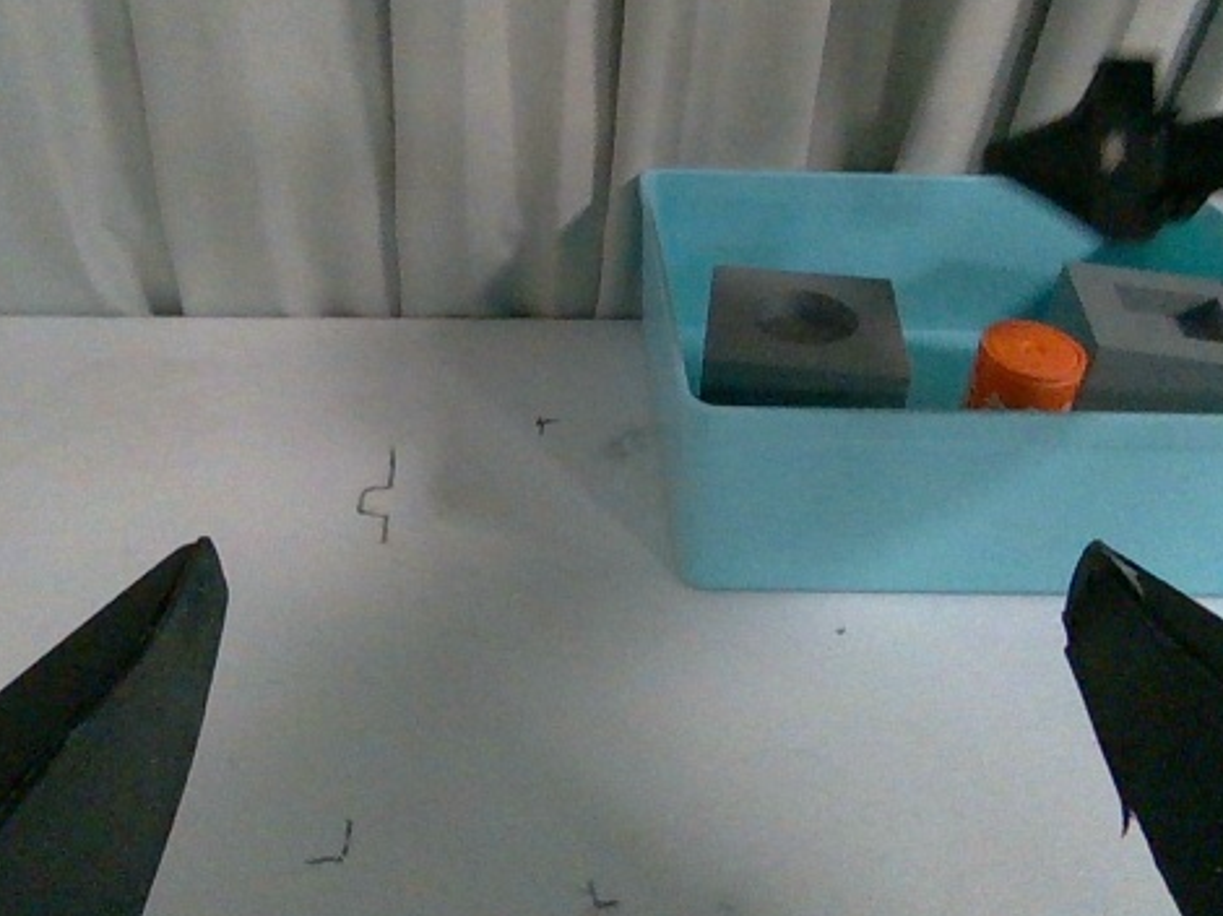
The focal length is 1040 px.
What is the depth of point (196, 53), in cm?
54.4
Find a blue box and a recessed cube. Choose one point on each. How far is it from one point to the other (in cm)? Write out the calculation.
Blue box: pixel (927, 495), depth: about 41.3 cm
Recessed cube: pixel (794, 339), depth: about 47.4 cm
Offset across the image: about 7.3 cm
Depth offset = 47.4 - 41.3 = 6.1 cm
Straight-line distance = sqrt(offset across the image^2 + depth offset^2) = sqrt(7.3^2 + 6.1^2) = 9.5 cm
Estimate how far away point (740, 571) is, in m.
0.442
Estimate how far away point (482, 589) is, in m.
0.455
